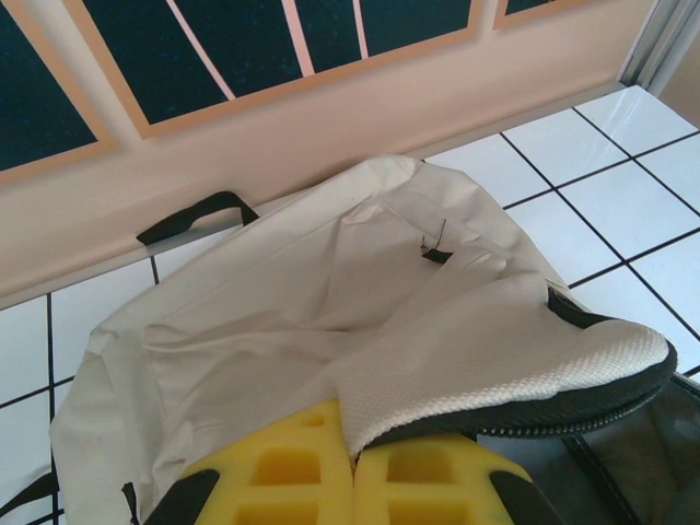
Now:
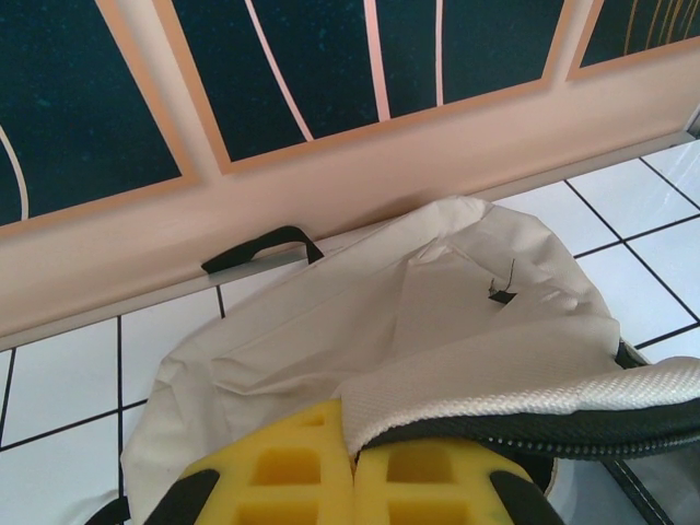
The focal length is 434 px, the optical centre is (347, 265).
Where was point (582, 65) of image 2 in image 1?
[507, 12]
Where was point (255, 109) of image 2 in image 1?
[166, 66]
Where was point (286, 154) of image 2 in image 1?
[208, 115]
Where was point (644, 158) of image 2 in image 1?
[577, 107]
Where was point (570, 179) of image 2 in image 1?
[505, 132]
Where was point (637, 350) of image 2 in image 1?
[568, 291]
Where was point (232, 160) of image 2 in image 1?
[150, 122]
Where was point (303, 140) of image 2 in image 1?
[225, 99]
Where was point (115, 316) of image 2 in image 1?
[44, 294]
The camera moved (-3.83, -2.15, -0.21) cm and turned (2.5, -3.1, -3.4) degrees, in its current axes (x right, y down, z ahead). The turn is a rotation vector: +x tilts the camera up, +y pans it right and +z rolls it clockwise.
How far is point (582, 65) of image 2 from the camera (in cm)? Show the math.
Same point in image 1: (507, 12)
Lens distortion: small
Corrected for the turn = (507, 12) rotated by (-2.5, 3.1, 3.4) degrees = (544, 42)
Parallax in x = 544 - 582 = -38 px
Pixels from centre = 544 - 347 = 197 px
Depth = (focal length * move right - pixels from centre * move ahead) / parallax = (434 * (-3.83) - 197 * (-0.21)) / (-38) = (-1662.22 - (-41.37)) / (-38) = -1620.85 / (-38) = 42.7 cm
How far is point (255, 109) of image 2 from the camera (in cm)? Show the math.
Same point in image 1: (166, 66)
Lens distortion: small
Corrected for the turn = (166, 66) rotated by (-2.5, 3.1, 3.4) degrees = (207, 83)
Parallax in x = 207 - 255 = -48 px
Pixels from centre = 207 - 347 = -140 px
Depth = (focal length * move right - pixels from centre * move ahead) / parallax = (434 * (-3.83) - (-140) * (-0.21)) / (-48) = (-1662.22 - 29.4) / (-48) = -1691.62 / (-48) = 35.2 cm
